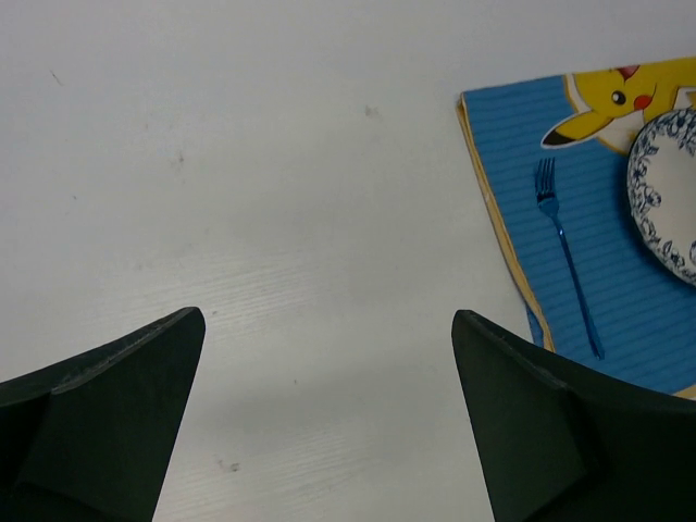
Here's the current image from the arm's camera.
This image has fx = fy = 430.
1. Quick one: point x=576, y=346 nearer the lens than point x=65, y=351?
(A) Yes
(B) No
B
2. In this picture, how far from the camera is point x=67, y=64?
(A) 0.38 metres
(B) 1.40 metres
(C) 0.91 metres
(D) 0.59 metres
A
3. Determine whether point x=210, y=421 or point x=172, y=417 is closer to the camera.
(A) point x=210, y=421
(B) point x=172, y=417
B
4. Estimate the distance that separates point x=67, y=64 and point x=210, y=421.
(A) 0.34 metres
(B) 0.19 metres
A
